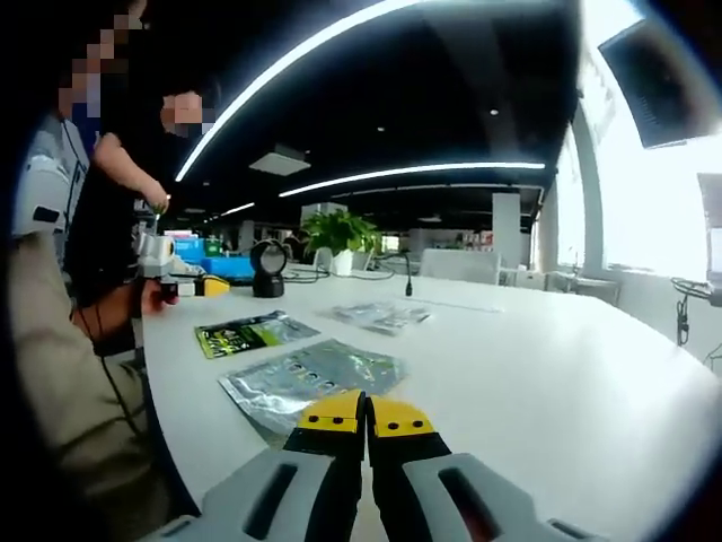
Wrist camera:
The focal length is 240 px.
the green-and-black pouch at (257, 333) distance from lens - 27.9 centimetres.
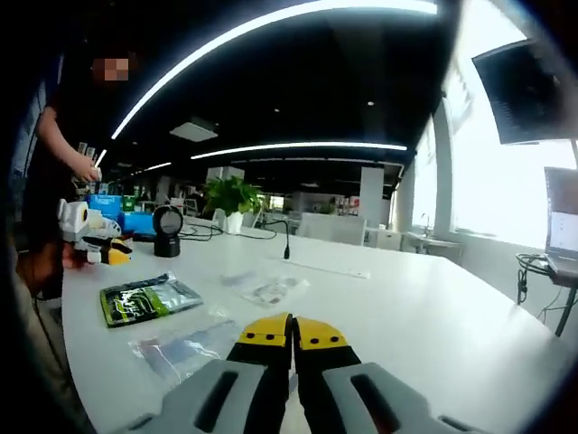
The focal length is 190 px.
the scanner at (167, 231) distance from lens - 42.0 centimetres.
